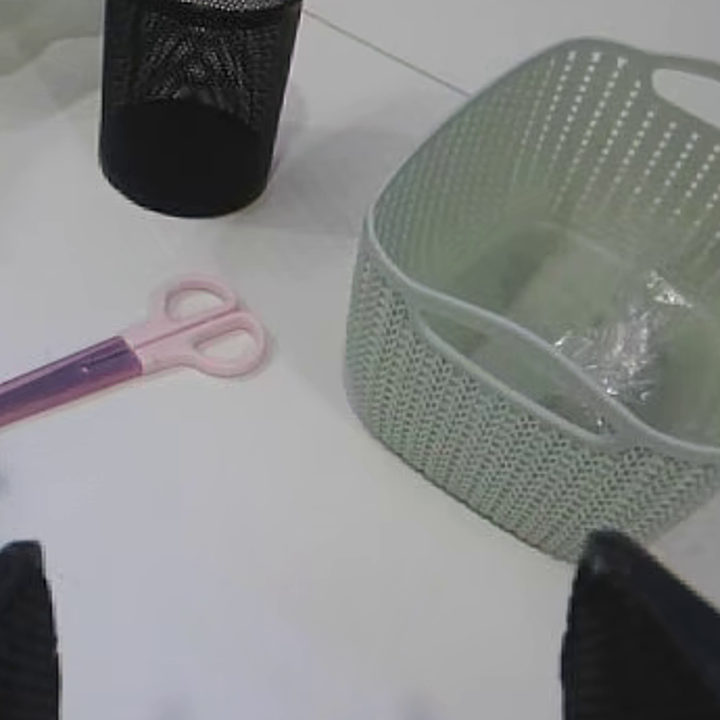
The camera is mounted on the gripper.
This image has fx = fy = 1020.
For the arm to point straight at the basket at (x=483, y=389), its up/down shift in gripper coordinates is 2.8 in down.
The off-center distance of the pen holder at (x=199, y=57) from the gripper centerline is 1.4 in left.
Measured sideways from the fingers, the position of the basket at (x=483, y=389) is 2.3 in right.
